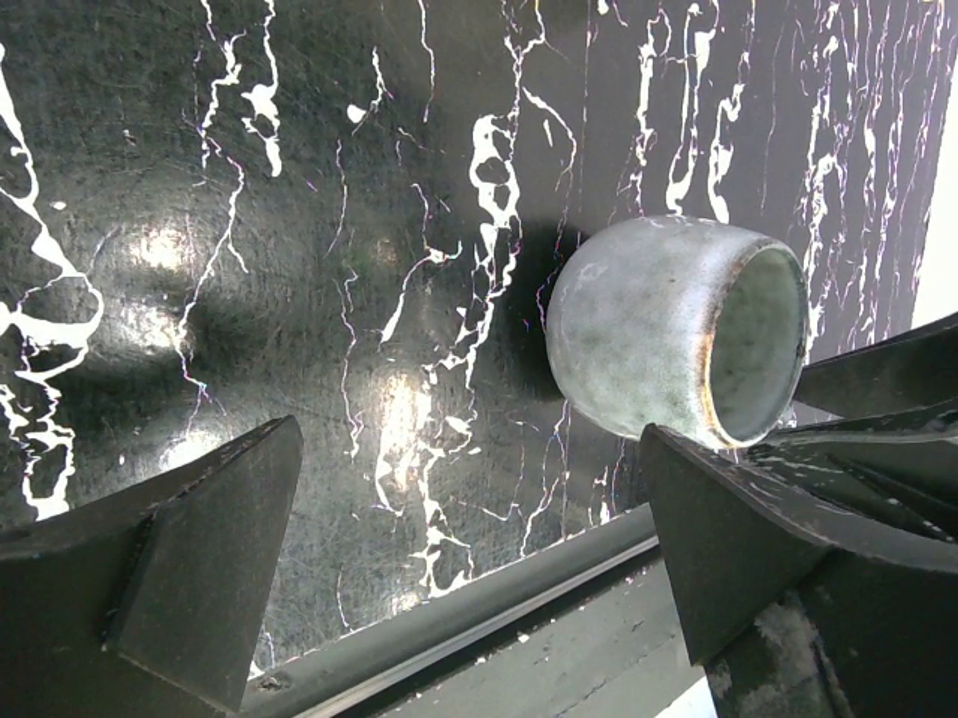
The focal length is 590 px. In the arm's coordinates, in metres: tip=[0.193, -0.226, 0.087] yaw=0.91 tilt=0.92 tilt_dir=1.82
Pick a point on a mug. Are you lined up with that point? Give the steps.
Mug: at (674, 344)
Going straight down, the gripper lands at: (337, 386)
Offset right in the image ≈ 0.087 m
Offset up in the image ≈ 0.017 m
Image right, in the arm's axes = (cos(yaw), sin(yaw)) = (cos(0.91), sin(0.91)) = (0.614, 0.790)
Image up, in the arm's axes = (-sin(yaw), cos(yaw)) = (-0.790, 0.614)
Move = offset right * image right + offset up * image up = 0.087 * (0.614, 0.790) + 0.017 * (-0.790, 0.614) = (0.040, 0.079) m
Target = tip + move = (0.193, -0.226) + (0.040, 0.079) = (0.233, -0.147) m
Distance to move = sqrt(0.040^2 + 0.079^2) = 0.089 m
Lined up (within 0.02 m)? 0.089 >= 0.02, so no
